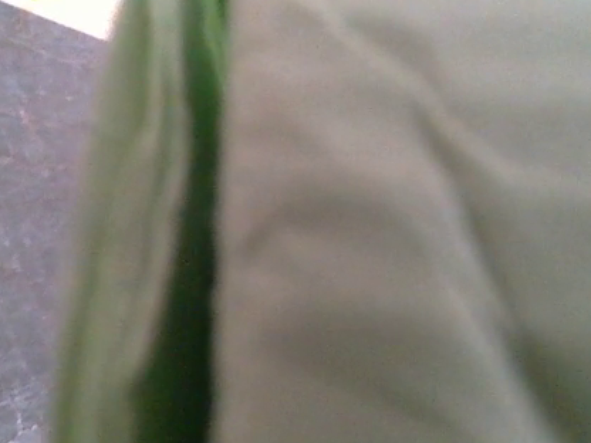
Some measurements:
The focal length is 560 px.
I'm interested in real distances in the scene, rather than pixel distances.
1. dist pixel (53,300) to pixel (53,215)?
5.8 cm
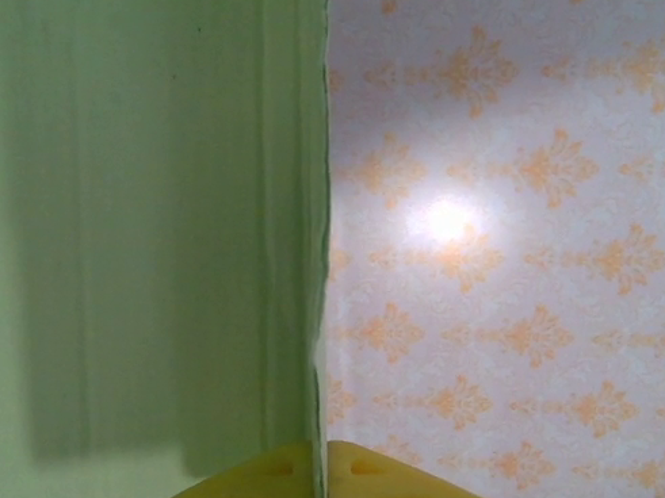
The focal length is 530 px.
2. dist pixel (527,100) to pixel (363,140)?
12.0 cm
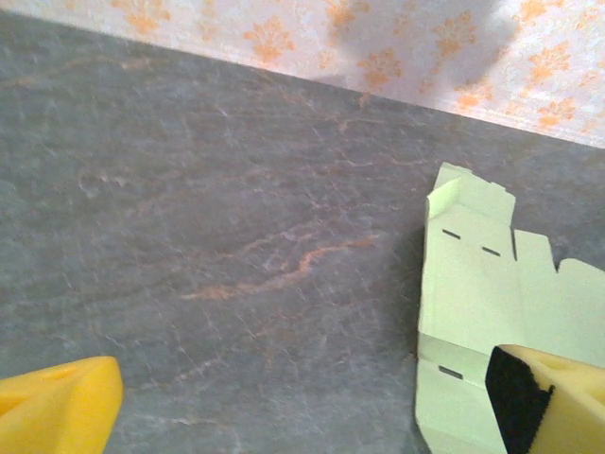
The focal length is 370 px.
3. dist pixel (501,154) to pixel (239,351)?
44.0 cm
